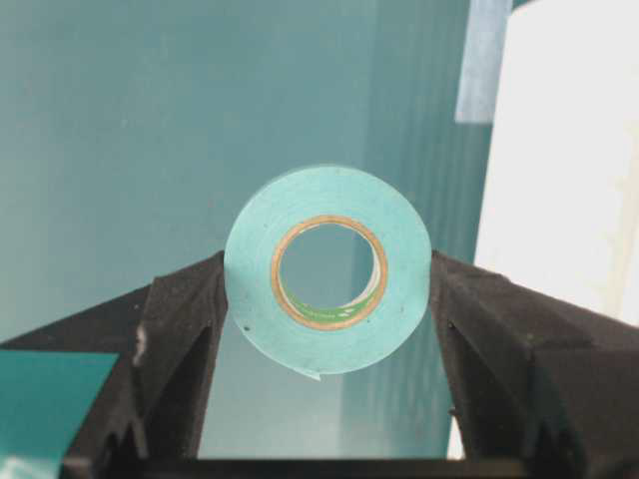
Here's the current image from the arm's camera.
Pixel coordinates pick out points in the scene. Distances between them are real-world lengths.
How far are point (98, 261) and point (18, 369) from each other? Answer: 18.5 centimeters
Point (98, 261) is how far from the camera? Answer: 26.2 centimeters
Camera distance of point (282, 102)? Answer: 25.9 centimeters
